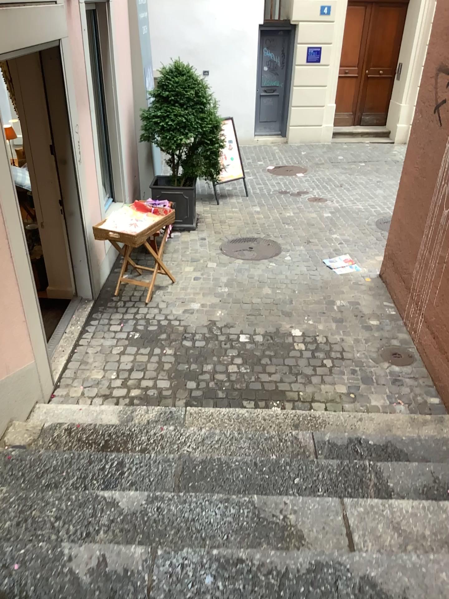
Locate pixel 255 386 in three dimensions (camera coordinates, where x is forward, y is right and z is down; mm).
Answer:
(3639, 229, 679)

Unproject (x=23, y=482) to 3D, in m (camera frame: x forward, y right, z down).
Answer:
(2.26, -0.91, 0.86)

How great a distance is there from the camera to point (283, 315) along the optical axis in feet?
14.7

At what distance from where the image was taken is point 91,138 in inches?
171

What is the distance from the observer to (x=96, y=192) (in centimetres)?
450

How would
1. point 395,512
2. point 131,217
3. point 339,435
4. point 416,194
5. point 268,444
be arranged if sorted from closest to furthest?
1. point 395,512
2. point 268,444
3. point 339,435
4. point 416,194
5. point 131,217

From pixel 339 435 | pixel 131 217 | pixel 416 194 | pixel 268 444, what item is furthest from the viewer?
pixel 131 217

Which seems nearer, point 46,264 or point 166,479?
point 166,479

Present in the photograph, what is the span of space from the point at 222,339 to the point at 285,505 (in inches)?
86.3

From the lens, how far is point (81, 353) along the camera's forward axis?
3.92m

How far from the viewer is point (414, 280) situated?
4.20m

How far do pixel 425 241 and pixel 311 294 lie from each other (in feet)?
4.18

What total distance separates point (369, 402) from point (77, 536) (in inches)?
87.2

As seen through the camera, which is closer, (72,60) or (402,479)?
(402,479)

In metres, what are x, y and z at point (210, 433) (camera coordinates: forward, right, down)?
(2.91, -0.08, 0.82)

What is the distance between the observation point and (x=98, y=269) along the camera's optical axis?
4562mm

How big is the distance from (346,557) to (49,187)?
3.67 m

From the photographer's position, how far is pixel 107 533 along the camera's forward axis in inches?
73.3

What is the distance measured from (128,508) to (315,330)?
8.56 ft

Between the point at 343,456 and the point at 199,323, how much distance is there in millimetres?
2043

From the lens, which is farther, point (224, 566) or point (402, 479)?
point (402, 479)

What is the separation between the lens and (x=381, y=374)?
148 inches

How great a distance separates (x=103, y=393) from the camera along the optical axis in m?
3.44
